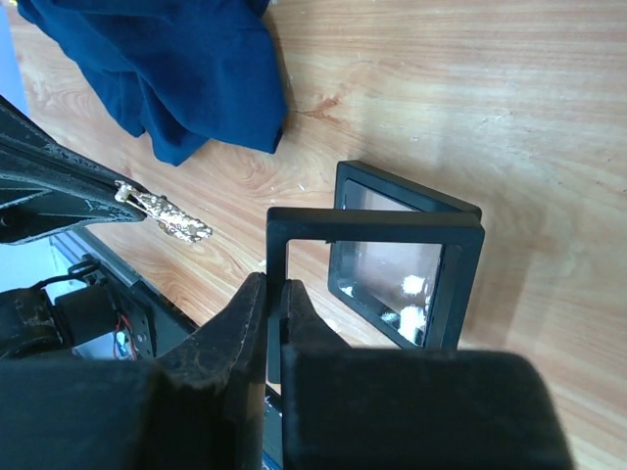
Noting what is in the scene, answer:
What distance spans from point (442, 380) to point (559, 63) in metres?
0.133

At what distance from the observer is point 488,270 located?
0.542 feet

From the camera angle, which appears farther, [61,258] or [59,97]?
[61,258]

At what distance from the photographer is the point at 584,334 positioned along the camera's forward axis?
14.7 centimetres

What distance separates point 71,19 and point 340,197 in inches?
9.66

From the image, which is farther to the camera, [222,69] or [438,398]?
[222,69]

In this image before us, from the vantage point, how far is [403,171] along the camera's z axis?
0.591 feet

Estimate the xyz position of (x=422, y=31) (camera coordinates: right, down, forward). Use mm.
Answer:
(40, -76, 157)

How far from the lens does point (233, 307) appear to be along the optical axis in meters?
0.108

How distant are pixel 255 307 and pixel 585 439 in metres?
0.136

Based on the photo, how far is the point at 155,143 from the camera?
30.6cm

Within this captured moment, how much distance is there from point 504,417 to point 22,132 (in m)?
0.183

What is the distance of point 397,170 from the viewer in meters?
0.182

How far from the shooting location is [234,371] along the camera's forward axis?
0.217 ft

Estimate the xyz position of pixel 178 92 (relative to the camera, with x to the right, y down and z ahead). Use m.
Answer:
(-0.078, -0.082, 0.237)

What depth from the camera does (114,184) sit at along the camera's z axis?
0.162 metres

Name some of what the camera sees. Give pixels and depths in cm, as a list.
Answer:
- brooch (171, 217): 16.1 cm

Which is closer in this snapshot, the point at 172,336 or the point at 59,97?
the point at 172,336
